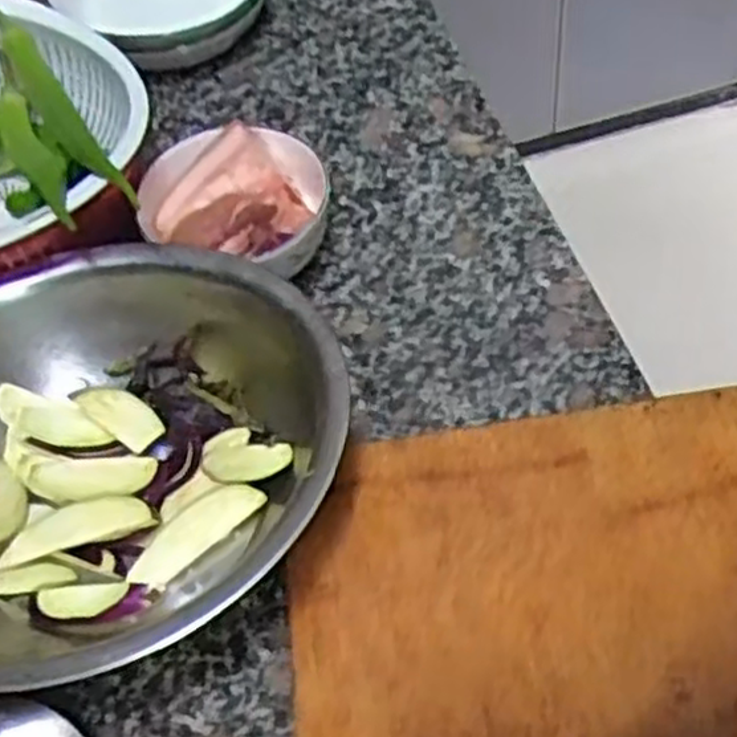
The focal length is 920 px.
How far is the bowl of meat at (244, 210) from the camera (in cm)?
63.7
